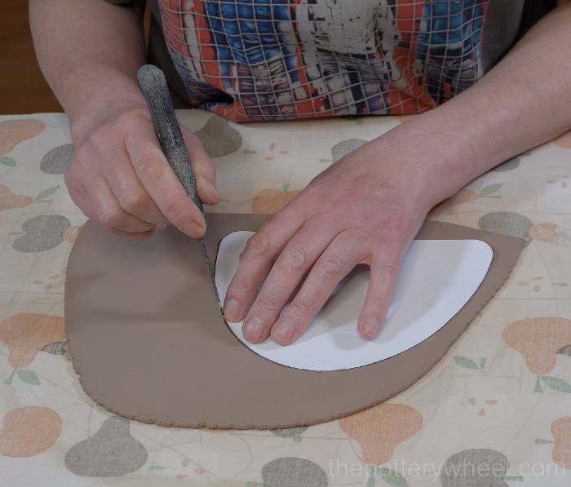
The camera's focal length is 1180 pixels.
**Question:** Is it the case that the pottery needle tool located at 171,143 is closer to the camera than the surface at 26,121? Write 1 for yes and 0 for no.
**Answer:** 1

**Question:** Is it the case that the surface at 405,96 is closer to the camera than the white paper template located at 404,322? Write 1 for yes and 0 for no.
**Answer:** 0

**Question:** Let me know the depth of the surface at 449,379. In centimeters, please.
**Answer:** About 71.4 centimeters.

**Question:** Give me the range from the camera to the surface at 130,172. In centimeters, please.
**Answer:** About 77.2 centimeters.

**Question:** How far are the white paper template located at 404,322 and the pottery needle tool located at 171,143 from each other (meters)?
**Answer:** About 0.188 meters.

